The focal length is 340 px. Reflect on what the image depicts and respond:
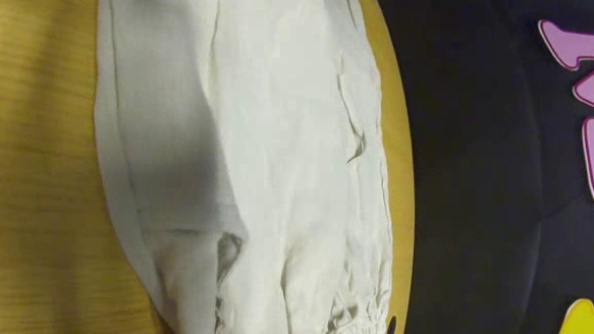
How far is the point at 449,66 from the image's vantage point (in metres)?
0.597

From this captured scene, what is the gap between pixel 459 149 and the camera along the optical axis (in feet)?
1.980

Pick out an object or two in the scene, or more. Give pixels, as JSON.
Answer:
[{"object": "trousers", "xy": [235, 101]}]

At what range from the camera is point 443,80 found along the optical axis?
0.609 metres

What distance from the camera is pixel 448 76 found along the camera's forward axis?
600 mm

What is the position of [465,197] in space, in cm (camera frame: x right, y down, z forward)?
(34.2, 5.1, 59.4)

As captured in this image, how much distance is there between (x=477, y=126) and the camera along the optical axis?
1.900 ft

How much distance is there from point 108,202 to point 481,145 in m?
0.650

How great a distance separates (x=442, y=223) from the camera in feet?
2.037

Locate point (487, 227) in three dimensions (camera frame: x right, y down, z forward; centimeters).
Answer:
(38.3, 11.0, 55.5)

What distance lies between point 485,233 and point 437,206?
122 mm

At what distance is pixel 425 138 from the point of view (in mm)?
642

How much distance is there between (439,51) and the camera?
60.6cm

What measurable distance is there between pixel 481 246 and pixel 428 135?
0.268m
